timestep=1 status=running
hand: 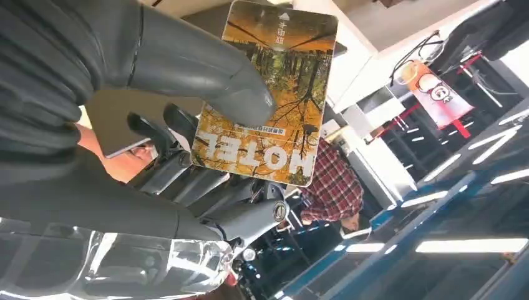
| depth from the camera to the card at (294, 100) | 12.2 centimetres |
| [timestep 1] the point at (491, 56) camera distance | 73.5 centimetres |
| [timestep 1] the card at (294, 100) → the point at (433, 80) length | 64.6 centimetres |
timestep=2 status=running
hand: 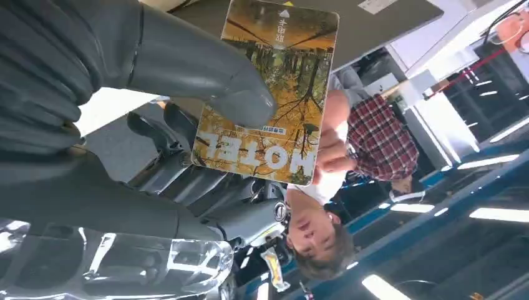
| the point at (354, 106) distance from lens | 218.3 centimetres |
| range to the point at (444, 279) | 281.9 centimetres |
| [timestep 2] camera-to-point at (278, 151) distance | 12.1 centimetres |
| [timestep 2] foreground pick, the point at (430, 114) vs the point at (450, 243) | the point at (450, 243) |
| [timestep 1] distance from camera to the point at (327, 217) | 207.4 centimetres |
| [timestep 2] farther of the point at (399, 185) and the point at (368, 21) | the point at (399, 185) |
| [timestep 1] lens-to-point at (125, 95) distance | 34.3 centimetres |
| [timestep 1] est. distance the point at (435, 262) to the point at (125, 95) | 392.2 centimetres |
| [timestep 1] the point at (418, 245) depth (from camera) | 372.3 centimetres |
